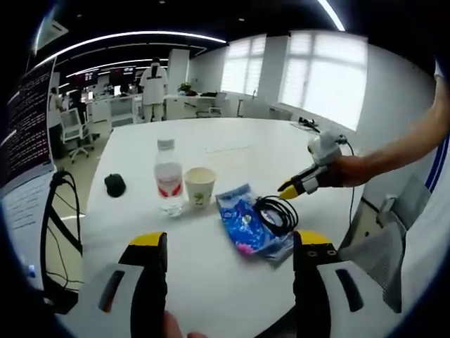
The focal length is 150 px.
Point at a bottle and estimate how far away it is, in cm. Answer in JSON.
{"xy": [167, 165], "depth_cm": 25.0}
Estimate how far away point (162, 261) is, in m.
0.073
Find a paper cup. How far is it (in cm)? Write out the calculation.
Pixel: (199, 179)
Opposite edges: (200, 167), (200, 207)
Span in pixels = 207 − 167 = 40 px
True span ≈ 9.3 cm
Depth = focal length × true span ÷ span in pixels = 150 × 9.3 ÷ 40 = 34.9 cm
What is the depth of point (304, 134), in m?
1.277
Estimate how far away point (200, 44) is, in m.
4.226
